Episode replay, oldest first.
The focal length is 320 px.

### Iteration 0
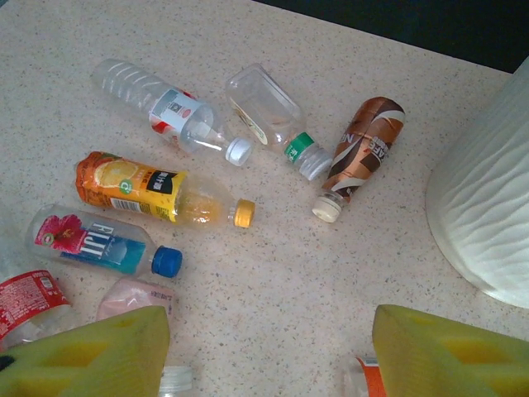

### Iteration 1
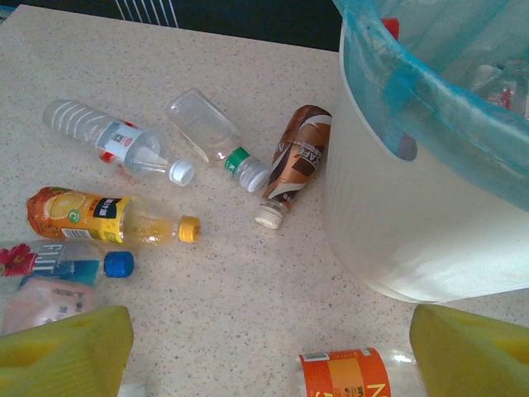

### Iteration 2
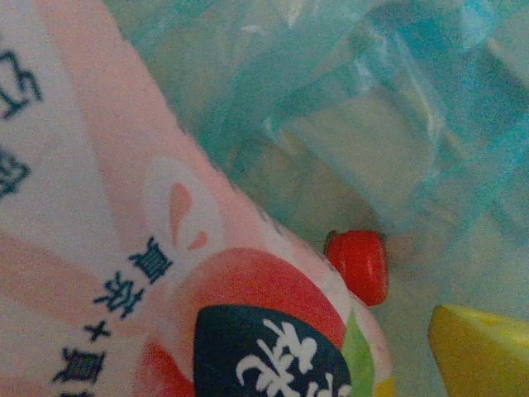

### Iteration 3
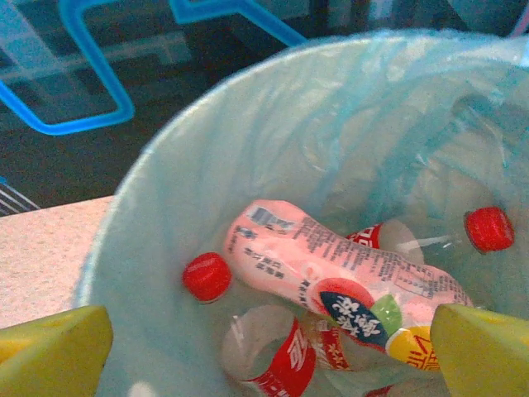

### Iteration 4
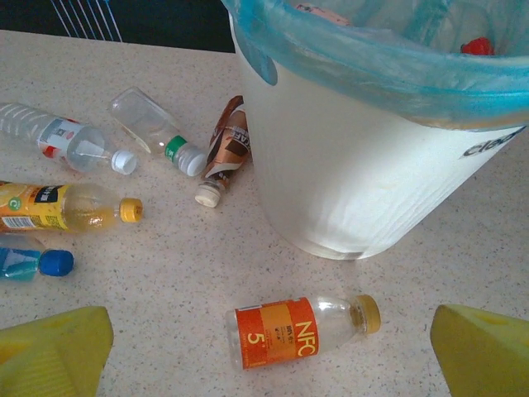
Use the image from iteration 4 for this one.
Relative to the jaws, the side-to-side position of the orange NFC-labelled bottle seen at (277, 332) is 0.3 inches to the right.
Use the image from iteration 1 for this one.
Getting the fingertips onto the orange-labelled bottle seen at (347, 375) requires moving 2.8 inches to the right, 7.6 inches down and 4.8 inches forward.
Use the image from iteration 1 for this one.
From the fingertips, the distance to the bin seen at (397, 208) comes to 5.4 inches.
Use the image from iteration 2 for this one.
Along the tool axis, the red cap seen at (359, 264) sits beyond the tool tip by 1.3 inches.
